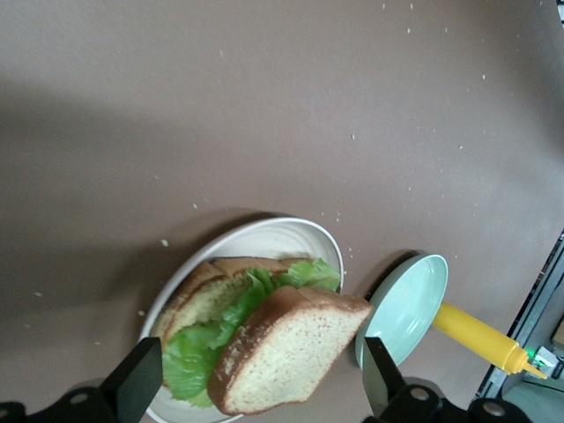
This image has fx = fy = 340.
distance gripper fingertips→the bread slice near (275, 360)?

7.2 centimeters

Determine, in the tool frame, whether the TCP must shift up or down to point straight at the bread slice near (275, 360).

down

